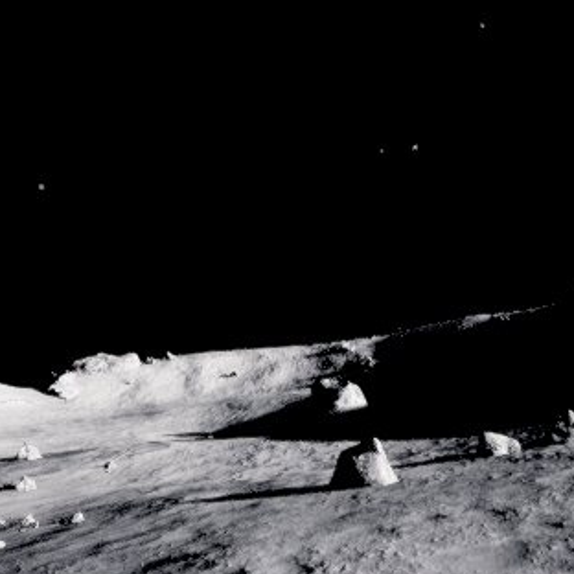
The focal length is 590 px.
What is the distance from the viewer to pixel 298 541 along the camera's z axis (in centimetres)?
979

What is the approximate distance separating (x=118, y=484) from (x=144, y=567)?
1879 cm

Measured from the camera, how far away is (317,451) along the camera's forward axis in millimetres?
33521

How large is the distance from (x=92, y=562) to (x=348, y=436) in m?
28.9

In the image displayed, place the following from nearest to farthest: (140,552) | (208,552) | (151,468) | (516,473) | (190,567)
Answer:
(190,567), (208,552), (140,552), (516,473), (151,468)

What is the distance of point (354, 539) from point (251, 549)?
179 cm

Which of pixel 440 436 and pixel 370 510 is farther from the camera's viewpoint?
pixel 440 436

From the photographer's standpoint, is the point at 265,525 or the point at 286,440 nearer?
the point at 265,525

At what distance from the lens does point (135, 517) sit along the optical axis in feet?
49.3

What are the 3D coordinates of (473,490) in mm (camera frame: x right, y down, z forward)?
(4077, 4599, 12624)

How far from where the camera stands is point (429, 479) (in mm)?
15406

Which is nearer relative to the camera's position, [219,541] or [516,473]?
[219,541]

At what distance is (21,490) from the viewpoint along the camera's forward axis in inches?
1042

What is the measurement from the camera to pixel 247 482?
21.3 m

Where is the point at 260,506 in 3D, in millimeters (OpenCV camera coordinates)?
(-696, 5736, 14311)

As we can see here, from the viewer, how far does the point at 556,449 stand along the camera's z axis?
18.5m

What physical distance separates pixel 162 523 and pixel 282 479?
28.0 feet

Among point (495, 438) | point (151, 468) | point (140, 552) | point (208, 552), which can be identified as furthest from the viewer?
point (151, 468)

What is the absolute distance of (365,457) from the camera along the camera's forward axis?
15.8 m

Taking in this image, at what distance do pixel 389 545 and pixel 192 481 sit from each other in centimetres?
1799

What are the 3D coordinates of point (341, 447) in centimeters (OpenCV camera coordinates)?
(316, 990, 3402)

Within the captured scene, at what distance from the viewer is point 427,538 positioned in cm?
920

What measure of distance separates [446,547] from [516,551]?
1.00 metres
